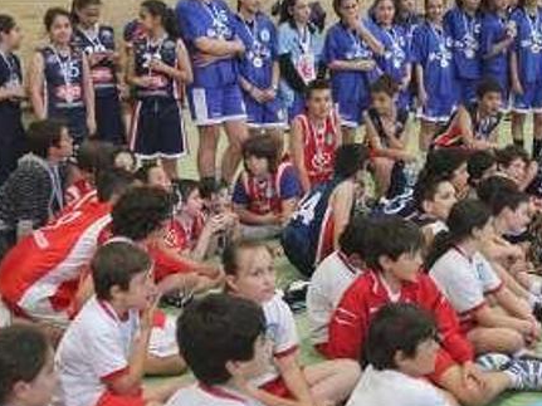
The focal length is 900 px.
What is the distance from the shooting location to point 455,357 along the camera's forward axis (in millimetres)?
3748

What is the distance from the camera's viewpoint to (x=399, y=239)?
3602 mm

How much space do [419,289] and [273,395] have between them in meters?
0.78

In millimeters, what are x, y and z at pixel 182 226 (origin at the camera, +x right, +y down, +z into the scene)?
(-523, 144, 5419)

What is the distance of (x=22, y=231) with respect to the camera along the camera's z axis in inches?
215

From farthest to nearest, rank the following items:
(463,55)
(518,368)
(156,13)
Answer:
(463,55)
(156,13)
(518,368)

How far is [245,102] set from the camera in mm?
7247

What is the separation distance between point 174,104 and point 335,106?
4.27 ft

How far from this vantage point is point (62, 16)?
21.0ft

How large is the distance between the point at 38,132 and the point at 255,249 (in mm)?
2331

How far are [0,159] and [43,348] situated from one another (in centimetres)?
407

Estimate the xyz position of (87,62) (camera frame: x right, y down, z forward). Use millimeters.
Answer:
(-1321, -1018, 6634)

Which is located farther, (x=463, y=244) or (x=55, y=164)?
(x=55, y=164)

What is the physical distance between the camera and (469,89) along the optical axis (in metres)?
8.75

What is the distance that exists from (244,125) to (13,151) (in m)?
1.76

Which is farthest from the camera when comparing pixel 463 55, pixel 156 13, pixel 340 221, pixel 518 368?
pixel 463 55

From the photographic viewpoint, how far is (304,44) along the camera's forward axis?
8301mm

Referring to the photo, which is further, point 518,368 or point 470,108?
point 470,108

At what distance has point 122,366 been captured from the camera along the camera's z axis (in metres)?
3.35

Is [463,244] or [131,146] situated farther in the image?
[131,146]

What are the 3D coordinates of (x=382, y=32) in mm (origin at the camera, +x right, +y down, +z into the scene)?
(992, -1514, 7905)

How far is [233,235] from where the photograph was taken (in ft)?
18.9

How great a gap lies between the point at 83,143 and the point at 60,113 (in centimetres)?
111
